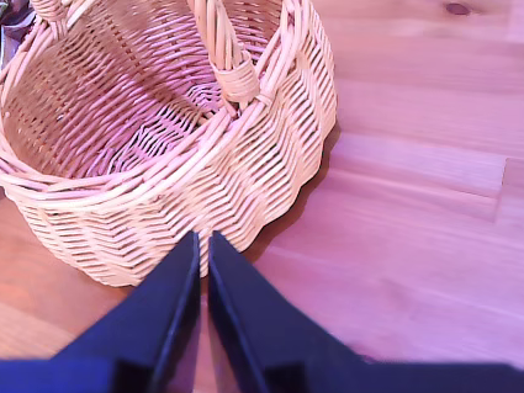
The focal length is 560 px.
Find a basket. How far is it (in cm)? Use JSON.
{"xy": [285, 68], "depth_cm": 28.5}
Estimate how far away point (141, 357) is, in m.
0.078
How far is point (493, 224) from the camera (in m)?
0.311
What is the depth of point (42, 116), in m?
0.373
